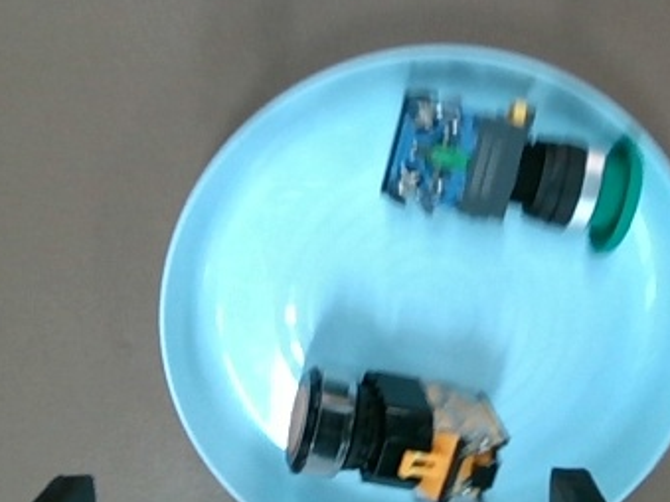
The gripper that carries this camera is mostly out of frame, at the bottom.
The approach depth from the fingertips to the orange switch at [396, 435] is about 3 in.
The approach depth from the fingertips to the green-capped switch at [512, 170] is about 3 in.
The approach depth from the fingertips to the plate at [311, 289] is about 4 in.
